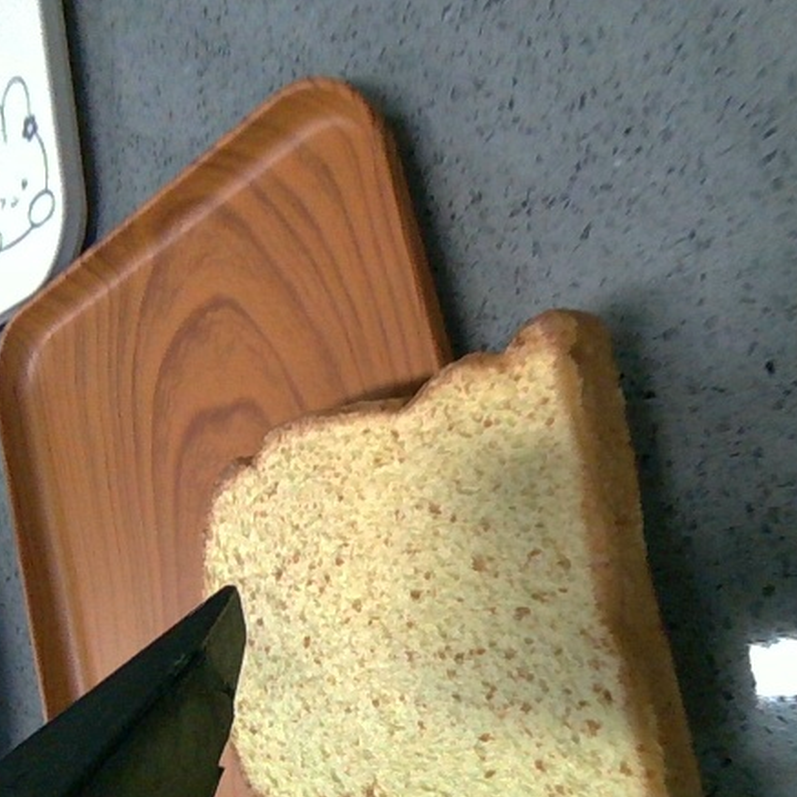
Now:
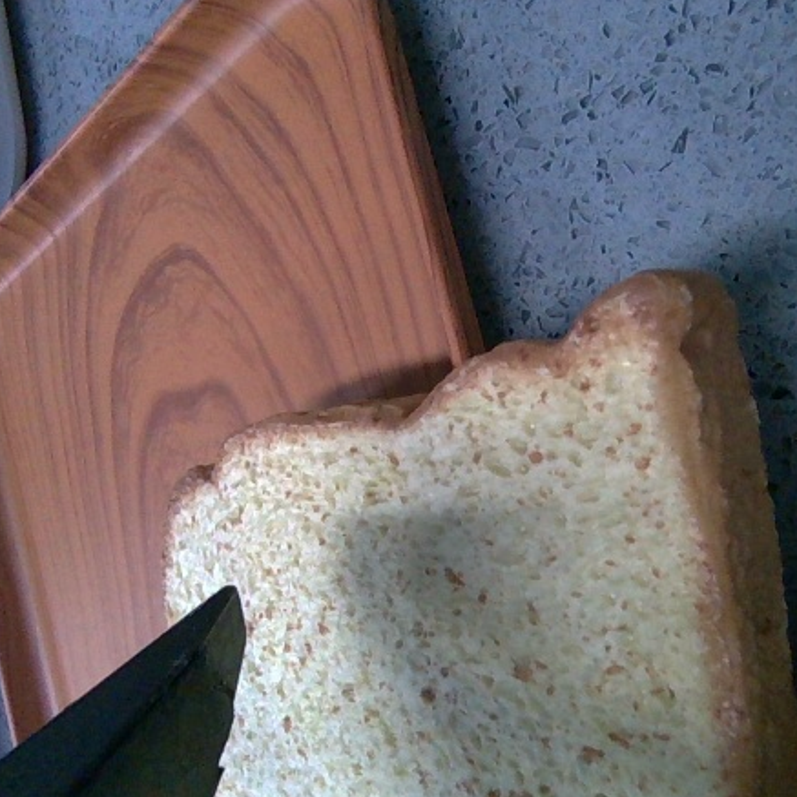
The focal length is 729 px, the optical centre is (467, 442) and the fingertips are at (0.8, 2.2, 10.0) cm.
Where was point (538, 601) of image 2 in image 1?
[488, 516]
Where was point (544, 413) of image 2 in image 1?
[492, 395]
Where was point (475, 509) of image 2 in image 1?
[448, 461]
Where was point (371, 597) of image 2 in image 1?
[376, 531]
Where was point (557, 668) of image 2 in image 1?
[500, 558]
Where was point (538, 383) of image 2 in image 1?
[489, 377]
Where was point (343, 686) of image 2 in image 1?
[353, 601]
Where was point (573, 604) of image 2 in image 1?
[510, 514]
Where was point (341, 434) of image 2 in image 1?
[358, 421]
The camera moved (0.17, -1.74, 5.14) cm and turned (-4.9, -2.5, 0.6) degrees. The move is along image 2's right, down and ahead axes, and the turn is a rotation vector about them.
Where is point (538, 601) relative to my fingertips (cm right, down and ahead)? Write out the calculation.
Same point in image 1: (488, 516)
Lens distortion: small
Without the rotation = (488, 516) rotated by (4.9, 2.5, -0.6) degrees = (520, 453)
Disparity in y = 453 - 601 = -148 px
Pixels from centre = 453 - 442 = 11 px
Depth = (focal length × move down - pixels from centre × move ahead) / disparity = (729 × (-1.74) - 11 × 5.14) / (-148) = (-1268.46 - 56.54) / (-148) = -1325 / (-148) = 9.0 cm
Right of the camera = (x - centre x) × depth / focal length = (538 - 467) × 9.0 / 729 = 0.9 cm
Down from the camera = (y - centre y) × depth / focal length = (601 - 442) × 9.0 / 729 = 2.0 cm
From the fingertips = (right, down, depth) - fingertips = (0.9, 2.0, 9.0) - (0.8, 2.2, 10.0) = (0.1, -0.2, -1.0) cm
Between the fingers? yes
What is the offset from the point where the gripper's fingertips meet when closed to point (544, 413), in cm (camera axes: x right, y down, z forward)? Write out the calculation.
Same point in image 1: (492, 395)
Lens distortion: small
Without the rotation = (492, 395) rotated by (4.9, 2.5, -0.6) degrees = (523, 331)
Disparity in y = 331 - 413 = -82 px
Pixels from centre = 331 - 442 = -111 px
Depth = (focal length × move down - pixels from centre × move ahead) / disparity = (729 × (-1.74) - (-111) × 5.14) / (-82) = (-1268.46 - (-570.54)) / (-82) = -697.92 / (-82) = 8.5 cm
Right of the camera = (x - centre x) × depth / focal length = (544 - 467) × 8.5 / 729 = 0.9 cm
Down from the camera = (y - centre y) × depth / focal length = (413 - 442) × 8.5 / 729 = -0.3 cm
From the fingertips = (right, down, depth) - fingertips = (0.9, -0.3, 8.5) - (0.8, 2.2, 10.0) = (0.1, -2.5, -1.5) cm
Between the fingers? no
